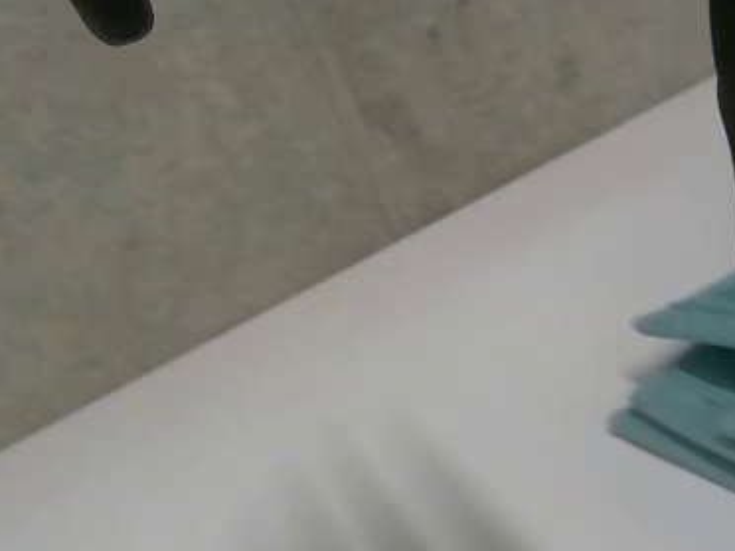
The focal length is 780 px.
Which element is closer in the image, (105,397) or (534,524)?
(534,524)

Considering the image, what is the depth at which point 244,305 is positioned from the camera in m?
0.664

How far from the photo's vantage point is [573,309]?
45.1cm

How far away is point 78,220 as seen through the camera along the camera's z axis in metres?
0.616

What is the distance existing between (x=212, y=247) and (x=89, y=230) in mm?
94

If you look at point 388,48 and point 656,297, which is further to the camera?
point 388,48

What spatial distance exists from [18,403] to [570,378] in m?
0.446

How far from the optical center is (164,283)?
2.112ft

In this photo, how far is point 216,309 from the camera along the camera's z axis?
25.92 inches

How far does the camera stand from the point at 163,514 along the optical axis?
1.436 ft

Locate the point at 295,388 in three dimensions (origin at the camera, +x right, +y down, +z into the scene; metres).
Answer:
(-0.045, 0.072, 0.509)

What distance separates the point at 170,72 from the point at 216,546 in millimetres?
376

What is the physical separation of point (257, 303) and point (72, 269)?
147 millimetres

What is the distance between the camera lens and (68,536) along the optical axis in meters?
0.462

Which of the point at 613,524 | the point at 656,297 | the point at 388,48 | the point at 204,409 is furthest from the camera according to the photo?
the point at 388,48

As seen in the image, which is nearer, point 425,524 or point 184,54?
point 425,524

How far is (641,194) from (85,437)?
0.444 m

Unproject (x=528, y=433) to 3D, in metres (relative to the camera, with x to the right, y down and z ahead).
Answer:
(0.075, 0.073, 0.362)

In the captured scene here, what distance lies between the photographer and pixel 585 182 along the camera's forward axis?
0.630 metres

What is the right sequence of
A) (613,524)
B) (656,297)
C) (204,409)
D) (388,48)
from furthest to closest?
(388,48)
(204,409)
(656,297)
(613,524)

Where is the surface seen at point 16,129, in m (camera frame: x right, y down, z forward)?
(-0.261, -0.110, 0.592)

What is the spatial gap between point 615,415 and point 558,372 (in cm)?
5.5

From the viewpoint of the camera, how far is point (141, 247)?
633 millimetres
